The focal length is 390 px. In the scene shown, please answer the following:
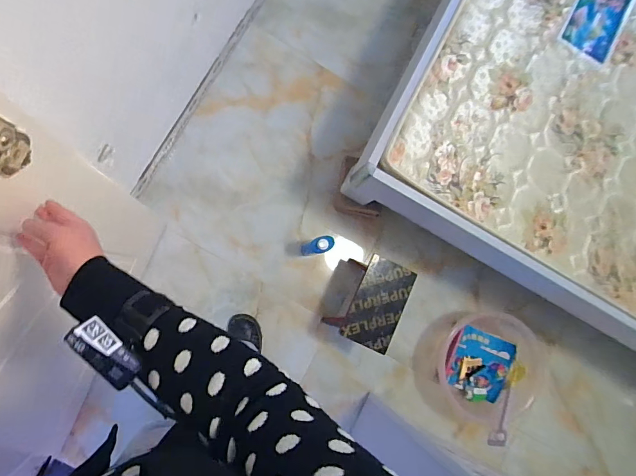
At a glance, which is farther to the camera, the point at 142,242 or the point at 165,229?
the point at 165,229

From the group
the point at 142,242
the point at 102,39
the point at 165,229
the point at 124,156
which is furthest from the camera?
the point at 165,229

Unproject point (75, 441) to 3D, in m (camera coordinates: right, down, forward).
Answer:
(-0.728, 0.611, 1.095)

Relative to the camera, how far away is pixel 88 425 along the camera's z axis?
3.679 ft

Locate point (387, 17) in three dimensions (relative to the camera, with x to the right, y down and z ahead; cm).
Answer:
(24.5, -79.9, 146.9)

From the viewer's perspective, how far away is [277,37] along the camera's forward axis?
1.40 metres

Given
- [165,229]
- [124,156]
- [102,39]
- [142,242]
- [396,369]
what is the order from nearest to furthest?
[102,39] → [124,156] → [142,242] → [165,229] → [396,369]

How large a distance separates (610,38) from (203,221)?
1.30 meters

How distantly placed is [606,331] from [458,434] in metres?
0.60

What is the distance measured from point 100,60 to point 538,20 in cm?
114.1

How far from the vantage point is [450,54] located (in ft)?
3.54

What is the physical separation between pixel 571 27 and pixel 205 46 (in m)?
1.01

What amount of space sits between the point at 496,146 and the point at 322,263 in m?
0.63

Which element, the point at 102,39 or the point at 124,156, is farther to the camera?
the point at 124,156

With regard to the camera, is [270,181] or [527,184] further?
[270,181]

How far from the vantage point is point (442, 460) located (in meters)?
0.89

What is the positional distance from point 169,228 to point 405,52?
1.04 metres

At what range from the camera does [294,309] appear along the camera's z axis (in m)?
1.32

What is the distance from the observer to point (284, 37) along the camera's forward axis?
1.40 m

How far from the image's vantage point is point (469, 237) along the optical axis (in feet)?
3.70

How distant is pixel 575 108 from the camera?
1183mm

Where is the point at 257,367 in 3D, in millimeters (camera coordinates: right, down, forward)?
(-57, 119, 352)

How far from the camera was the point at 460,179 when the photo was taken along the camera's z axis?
106.3 centimetres
